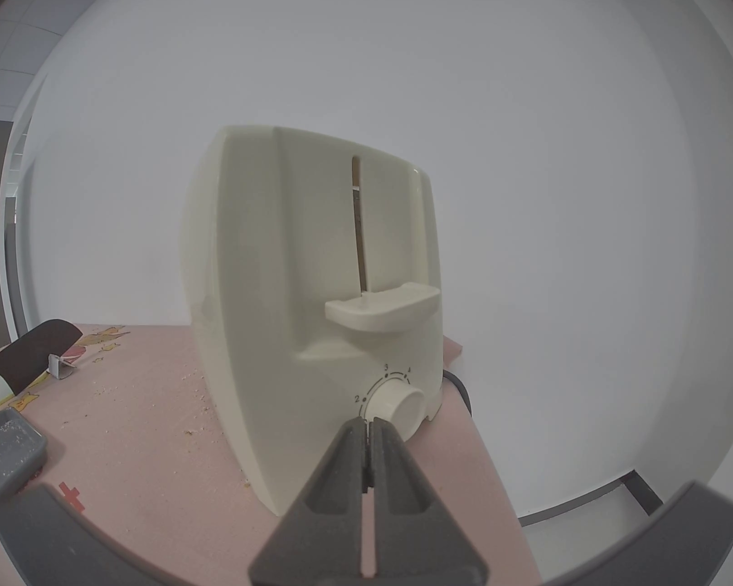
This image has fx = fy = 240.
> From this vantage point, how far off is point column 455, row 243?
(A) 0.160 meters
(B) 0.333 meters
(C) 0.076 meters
(B) 0.333 meters
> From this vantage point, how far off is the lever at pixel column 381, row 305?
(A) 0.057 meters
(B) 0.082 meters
(B) 0.082 meters
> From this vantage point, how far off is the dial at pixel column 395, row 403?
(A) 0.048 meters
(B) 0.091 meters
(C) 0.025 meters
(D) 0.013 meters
(B) 0.091 meters
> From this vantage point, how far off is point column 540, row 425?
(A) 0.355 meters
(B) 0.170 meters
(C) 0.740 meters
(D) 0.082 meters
(A) 0.355 meters
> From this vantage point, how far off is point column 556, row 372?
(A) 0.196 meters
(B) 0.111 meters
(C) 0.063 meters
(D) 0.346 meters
(D) 0.346 meters
